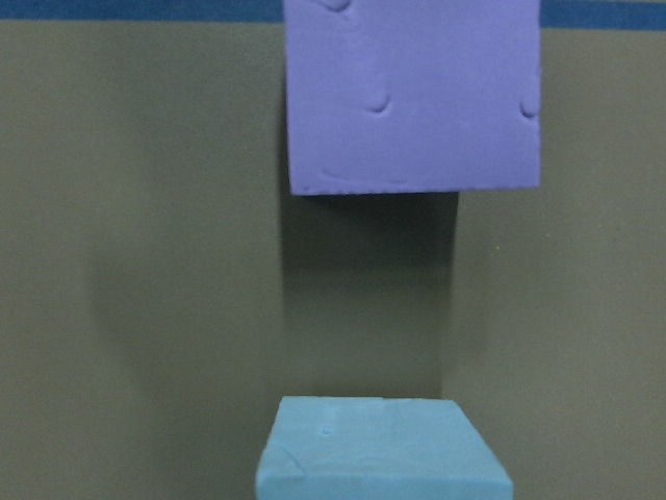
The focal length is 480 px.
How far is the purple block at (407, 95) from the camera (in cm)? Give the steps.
Actual size ≈ 6.1 cm
Opposite edges: (288, 97), (539, 93)
Size in the image = √((539 - 288)² + (97 - 93)²) = 251 px
Distance from the camera = focal length × actual size / size in the image = 480 × 6.1 / 251 = 11.7 cm
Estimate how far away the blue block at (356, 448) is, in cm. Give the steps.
Actual size ≈ 5.7 cm
Opposite edges: (265, 448), (488, 448)
Size in the image = 488 - 265 = 223 px
Distance from the camera = focal length × actual size / size in the image = 480 × 5.7 / 223 = 12.3 cm
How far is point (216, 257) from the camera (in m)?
0.17
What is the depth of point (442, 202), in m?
0.18
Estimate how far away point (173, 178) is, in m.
0.17
